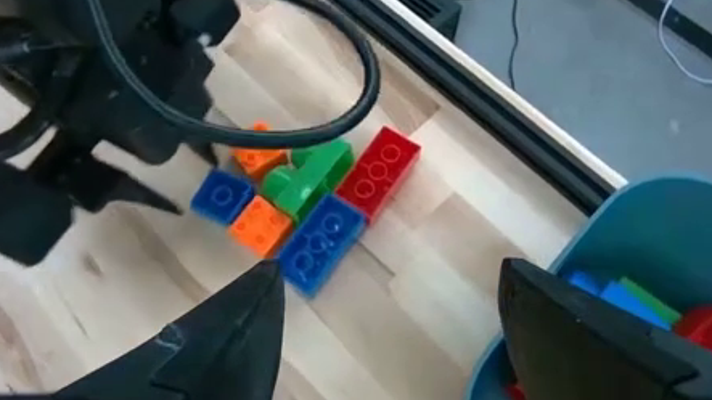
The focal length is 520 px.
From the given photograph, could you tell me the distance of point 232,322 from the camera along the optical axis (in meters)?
0.075

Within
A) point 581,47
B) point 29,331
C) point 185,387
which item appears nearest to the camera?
point 185,387

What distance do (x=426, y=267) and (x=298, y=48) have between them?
0.207m

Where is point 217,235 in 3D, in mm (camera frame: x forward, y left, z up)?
(369, 97, -25)

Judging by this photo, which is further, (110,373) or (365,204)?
(365,204)

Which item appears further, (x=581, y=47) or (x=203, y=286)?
(x=581, y=47)

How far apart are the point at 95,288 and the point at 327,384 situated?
6.77 inches

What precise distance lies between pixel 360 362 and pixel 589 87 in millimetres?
1276

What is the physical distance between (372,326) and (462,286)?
0.216 ft

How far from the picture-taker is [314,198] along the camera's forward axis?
1.151 feet

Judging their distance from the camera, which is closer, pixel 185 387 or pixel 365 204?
pixel 185 387

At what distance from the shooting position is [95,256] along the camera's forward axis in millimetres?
365

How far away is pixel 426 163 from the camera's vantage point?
15.15 inches

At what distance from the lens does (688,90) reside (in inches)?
53.83

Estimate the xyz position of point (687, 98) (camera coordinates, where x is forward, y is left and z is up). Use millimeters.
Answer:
(1357, -867, 265)

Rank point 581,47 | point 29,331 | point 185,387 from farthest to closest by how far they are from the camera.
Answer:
point 581,47 > point 29,331 > point 185,387

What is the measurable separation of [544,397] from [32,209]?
0.252 m

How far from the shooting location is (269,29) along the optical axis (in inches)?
17.12

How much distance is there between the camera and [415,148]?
1.200ft

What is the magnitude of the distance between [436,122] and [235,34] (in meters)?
0.184

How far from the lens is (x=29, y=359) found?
34.0 cm

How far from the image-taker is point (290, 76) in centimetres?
41.7

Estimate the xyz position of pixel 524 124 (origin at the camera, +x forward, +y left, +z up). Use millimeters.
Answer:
(372, -120, 54)
